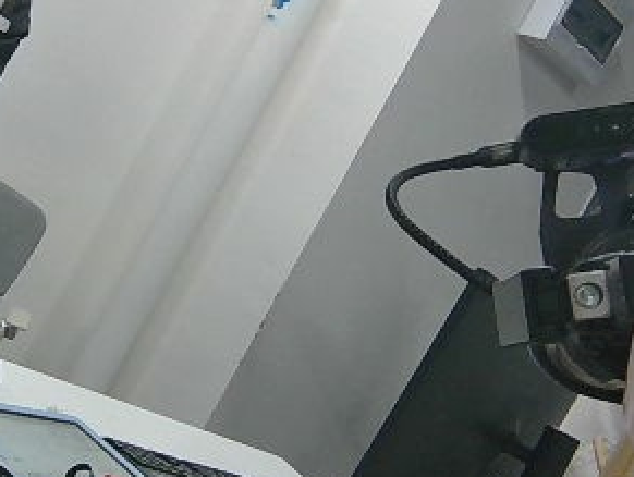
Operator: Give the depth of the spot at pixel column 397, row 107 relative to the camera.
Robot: 2.60 m
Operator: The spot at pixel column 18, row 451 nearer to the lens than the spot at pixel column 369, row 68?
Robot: yes
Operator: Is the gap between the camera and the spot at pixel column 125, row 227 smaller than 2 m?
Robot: no
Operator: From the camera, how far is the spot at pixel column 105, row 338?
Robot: 2.76 m
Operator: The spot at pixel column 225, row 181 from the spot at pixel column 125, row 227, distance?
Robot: 0.34 m
